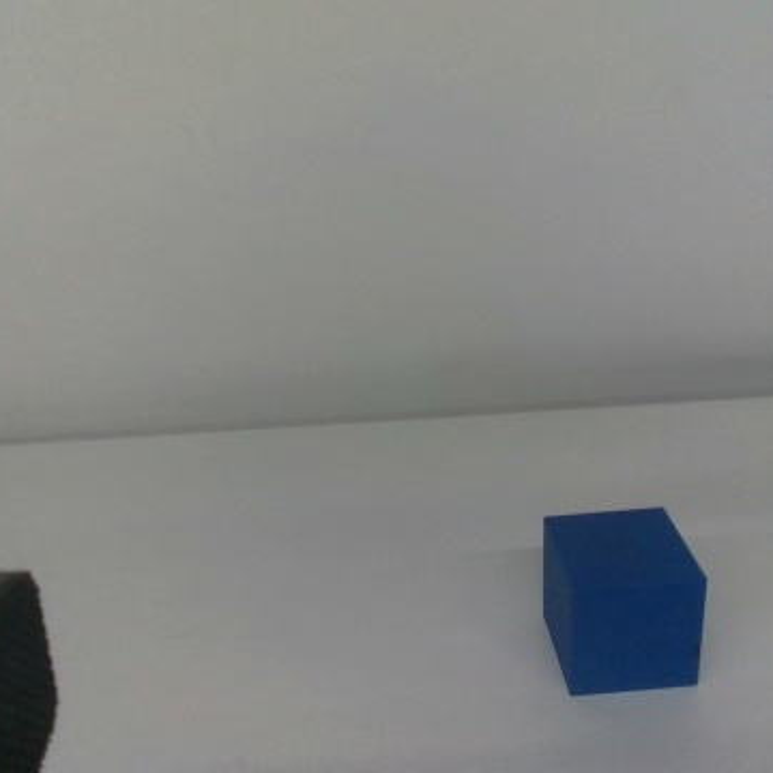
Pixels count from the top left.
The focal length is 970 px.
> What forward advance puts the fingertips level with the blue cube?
About 0.201m, forward only.
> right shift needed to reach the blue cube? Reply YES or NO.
YES.
